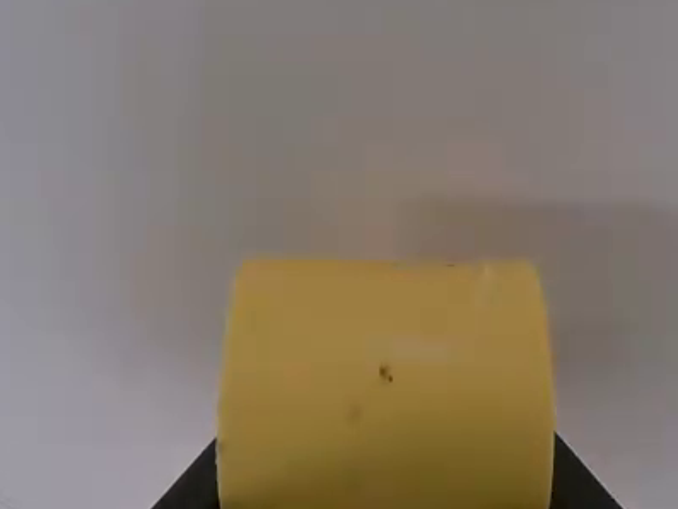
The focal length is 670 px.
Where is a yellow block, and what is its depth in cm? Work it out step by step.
Position in the image: (386, 415)
Endpoints: (219, 433), (552, 435)
Size in pixels = √((552 − 219)² + (435 − 433)²) = 333 px
Physical size ≈ 3.5 cm
Depth = focal length × physical size ÷ size in pixels = 670 × 3.5 ÷ 333 = 7.0 cm
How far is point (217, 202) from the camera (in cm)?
9.1
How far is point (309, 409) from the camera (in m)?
0.070
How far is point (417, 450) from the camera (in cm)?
6.9
